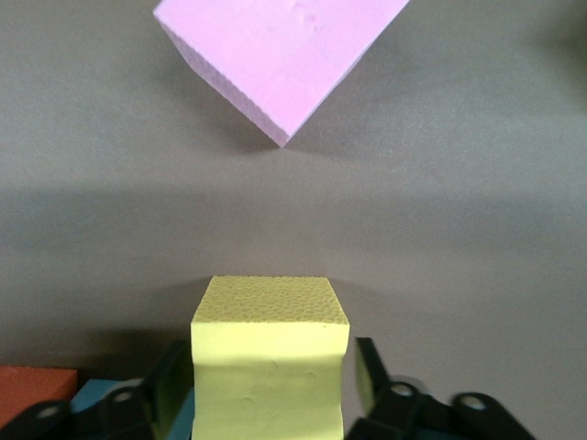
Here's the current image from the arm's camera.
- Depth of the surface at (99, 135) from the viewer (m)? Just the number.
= 0.174
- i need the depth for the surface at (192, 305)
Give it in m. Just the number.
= 0.189
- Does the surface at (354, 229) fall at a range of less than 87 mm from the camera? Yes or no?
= no
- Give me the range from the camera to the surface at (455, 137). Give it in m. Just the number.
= 0.187
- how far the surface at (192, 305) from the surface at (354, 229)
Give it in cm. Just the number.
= 9.5
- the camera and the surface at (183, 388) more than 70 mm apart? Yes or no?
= yes
